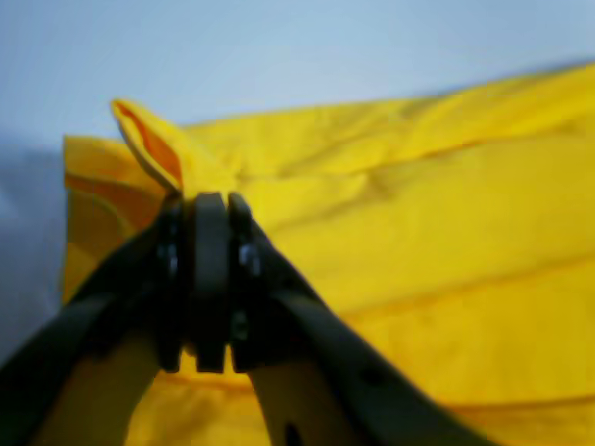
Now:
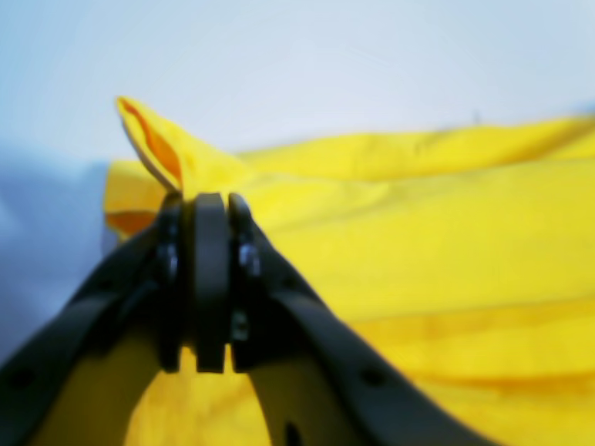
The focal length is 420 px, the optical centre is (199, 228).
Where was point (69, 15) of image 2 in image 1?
[12, 31]
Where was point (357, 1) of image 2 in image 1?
[312, 26]
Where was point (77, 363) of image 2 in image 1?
on the gripper
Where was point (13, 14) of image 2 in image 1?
out of view
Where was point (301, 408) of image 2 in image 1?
on the gripper
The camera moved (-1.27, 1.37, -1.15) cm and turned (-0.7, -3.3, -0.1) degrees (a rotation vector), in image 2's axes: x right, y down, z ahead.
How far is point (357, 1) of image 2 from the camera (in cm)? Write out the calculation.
Match in image 1: (312, 26)
Lens distortion: small
Without the rotation = (312, 26) rotated by (0.7, 3.3, 0.1) degrees = (340, 16)
Parallax in x = 340 - 357 = -17 px
Pixels from centre = 340 - 199 = 141 px
Depth = (focal length * move right - pixels from centre * move ahead) / parallax = (420 * (-1.27) - 141 * (-1.15)) / (-17) = (-533.4 - (-162.15)) / (-17) = -371.25 / (-17) = 21.8 cm
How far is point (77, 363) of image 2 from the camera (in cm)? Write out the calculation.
Match in image 1: it moves with the camera, so can't triangulate
Depth by eye: about 6.5 cm
